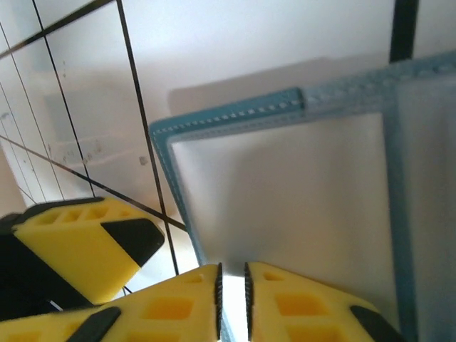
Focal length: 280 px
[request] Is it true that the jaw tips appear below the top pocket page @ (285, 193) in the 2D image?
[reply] yes
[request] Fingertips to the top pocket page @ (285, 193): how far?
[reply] 37 mm
